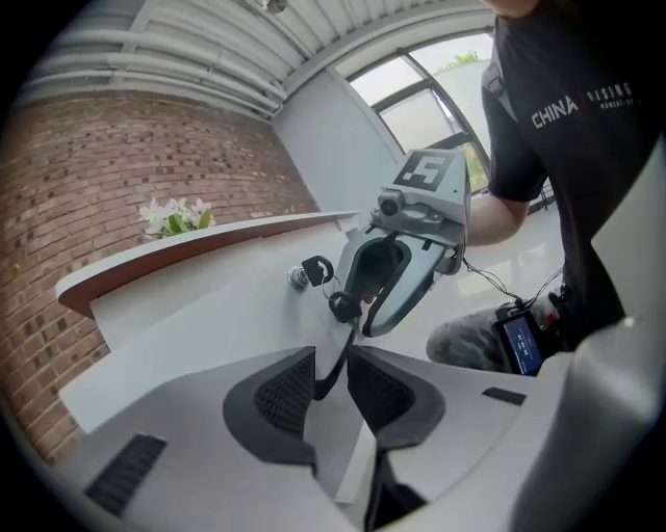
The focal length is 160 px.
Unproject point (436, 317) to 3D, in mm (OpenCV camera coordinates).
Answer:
(603, 295, 804)

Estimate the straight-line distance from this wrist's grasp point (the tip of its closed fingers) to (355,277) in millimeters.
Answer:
63

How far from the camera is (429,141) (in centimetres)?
141.1

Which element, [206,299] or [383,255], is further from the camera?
[206,299]

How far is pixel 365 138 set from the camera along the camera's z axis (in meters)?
1.476

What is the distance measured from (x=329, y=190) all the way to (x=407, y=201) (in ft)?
6.306

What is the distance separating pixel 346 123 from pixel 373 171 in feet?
2.307

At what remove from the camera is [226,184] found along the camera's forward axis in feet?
3.073

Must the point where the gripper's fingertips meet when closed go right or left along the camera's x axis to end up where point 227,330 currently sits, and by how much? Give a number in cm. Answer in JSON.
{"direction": "left", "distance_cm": 18.1}

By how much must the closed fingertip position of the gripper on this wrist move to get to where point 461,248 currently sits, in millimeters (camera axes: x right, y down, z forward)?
(115, -71, 17)

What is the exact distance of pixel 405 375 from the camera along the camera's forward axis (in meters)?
0.065

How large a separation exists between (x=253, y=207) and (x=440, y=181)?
4.146 feet

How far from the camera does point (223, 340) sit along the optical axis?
0.680 feet

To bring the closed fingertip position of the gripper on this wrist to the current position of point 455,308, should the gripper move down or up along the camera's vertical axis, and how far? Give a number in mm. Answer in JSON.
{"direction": "down", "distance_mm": 189}

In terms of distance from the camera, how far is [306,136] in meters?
1.676

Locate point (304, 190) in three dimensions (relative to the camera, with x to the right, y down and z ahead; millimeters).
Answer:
(-358, -949, 1814)

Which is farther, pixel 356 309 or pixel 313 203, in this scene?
pixel 313 203

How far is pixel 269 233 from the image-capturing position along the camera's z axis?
35.8 centimetres

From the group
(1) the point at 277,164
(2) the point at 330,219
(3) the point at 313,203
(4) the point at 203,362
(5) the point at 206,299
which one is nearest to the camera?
(4) the point at 203,362

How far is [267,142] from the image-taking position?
1527 mm

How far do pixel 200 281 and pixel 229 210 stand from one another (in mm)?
945

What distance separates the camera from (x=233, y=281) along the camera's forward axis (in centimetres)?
25.6

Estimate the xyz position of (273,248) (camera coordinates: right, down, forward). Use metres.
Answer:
(-0.147, -0.045, 0.368)

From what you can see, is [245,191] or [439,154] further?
[245,191]

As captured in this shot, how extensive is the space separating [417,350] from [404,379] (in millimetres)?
828

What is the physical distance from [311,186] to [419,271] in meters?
2.103

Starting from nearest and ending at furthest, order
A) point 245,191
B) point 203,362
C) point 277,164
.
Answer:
point 203,362, point 245,191, point 277,164
